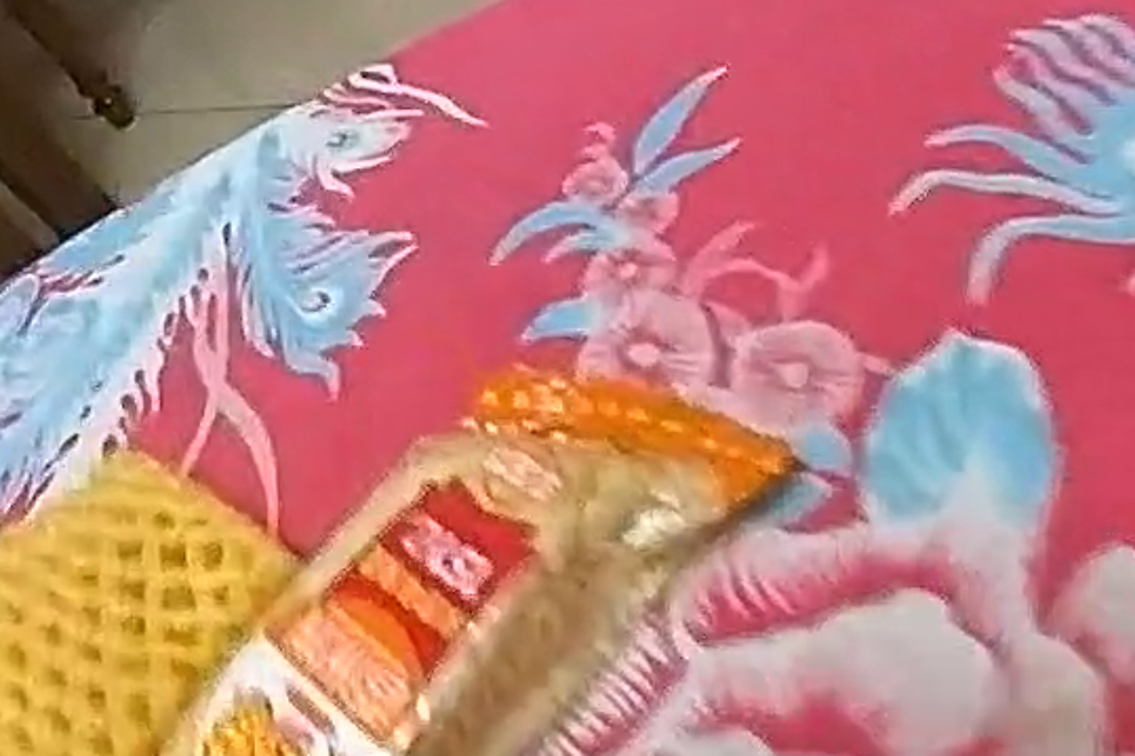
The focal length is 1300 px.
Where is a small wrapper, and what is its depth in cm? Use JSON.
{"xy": [399, 679], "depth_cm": 16.6}
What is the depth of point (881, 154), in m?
0.211
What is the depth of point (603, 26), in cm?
26.1
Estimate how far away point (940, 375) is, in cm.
18.4
